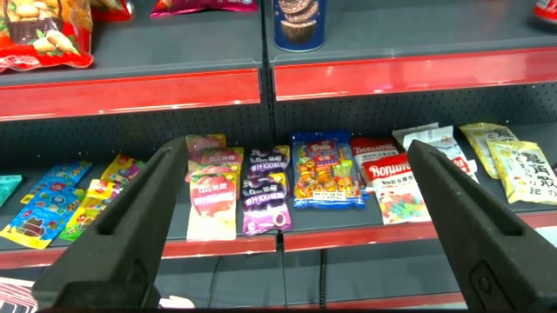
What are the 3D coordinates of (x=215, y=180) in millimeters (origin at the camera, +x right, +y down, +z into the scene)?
(-160, 47, 727)

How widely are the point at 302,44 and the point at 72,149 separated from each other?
826mm

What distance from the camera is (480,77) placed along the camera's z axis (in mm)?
379

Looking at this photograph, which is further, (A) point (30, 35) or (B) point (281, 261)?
(B) point (281, 261)

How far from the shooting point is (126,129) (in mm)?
824

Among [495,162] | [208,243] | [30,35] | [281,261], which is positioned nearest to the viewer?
[30,35]

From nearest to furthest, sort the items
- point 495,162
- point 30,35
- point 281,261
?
point 30,35
point 495,162
point 281,261

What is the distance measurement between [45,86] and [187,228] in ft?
1.312

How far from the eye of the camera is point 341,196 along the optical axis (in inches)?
27.03

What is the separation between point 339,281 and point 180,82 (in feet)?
2.902

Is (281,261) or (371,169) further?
(281,261)

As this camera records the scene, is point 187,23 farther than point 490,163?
No

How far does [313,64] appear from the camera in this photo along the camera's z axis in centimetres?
36.2

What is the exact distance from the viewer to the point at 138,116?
793 millimetres

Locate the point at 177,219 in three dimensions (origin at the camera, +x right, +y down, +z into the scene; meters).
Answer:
(-0.248, 0.142, 0.705)

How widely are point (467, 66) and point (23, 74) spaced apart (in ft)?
1.968

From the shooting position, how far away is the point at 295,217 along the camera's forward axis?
0.681 metres

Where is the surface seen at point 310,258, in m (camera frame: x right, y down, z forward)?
(0.114, 0.353, 1.047)

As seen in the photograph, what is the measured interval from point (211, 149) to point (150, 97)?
44.9 centimetres

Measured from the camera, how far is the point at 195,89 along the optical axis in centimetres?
37.5

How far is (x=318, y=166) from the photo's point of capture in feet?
2.439

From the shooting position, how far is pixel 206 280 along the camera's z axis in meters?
1.008

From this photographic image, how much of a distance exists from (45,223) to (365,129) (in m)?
0.919
